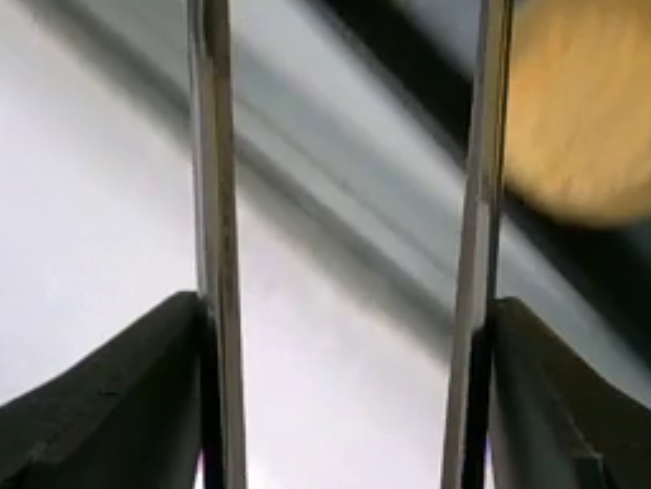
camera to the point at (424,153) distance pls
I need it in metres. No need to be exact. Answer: 0.32 metres
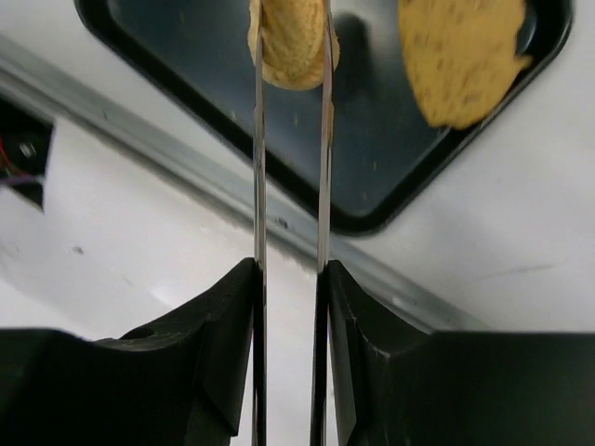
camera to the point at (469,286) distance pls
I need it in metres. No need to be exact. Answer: 0.34 metres
